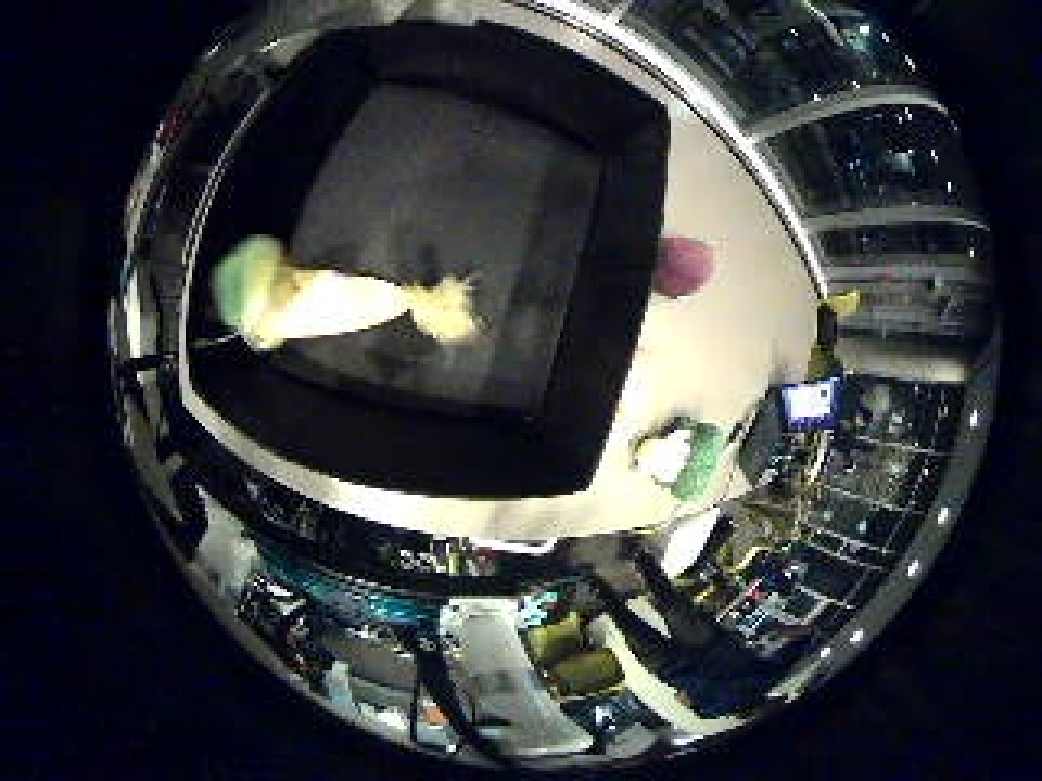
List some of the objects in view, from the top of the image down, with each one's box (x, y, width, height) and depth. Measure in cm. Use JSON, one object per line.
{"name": "pink plush toy", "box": [655, 238, 61, 61], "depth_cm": 29.1}
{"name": "green and white toy", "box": [635, 417, 91, 84], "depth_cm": 36.2}

